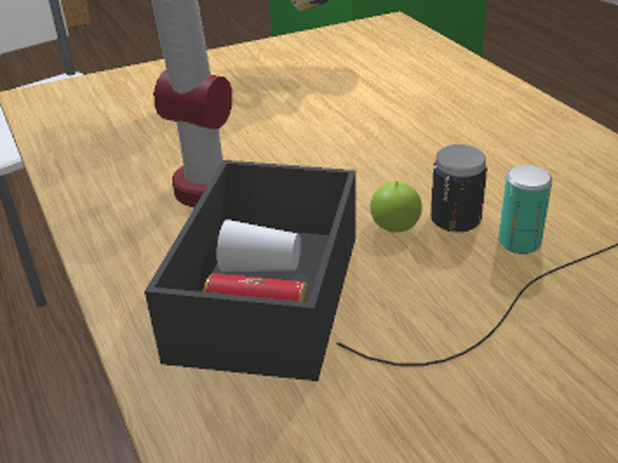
Measure the jar at column 458, row 188 to the cup at column 256, row 248, straight line. Answer in meters.
approximately 0.312 m
How far apart are pixel column 349, row 211 and pixel column 275, row 244 in real space, point to point in meters?
approximately 0.113 m
How far are pixel column 183, row 56 and pixel column 434, row 192 from each other in meters?
approximately 0.423 m
What's the z-distance of the cup at column 256, row 248 from the camera in meters?
approximately 1.029 m
distance pixel column 472, row 194 and pixel column 18, row 173
Answer in meters.
approximately 2.108 m
Work out how far the jar at column 458, row 188 is from the camera's viewpoint. Answer in meters.
approximately 1.082 m
Which is nearest the camera out of pixel column 18, row 173 and pixel column 472, row 194?
pixel column 472, row 194
does the camera sit more than 3 m from pixel column 183, row 56
nope
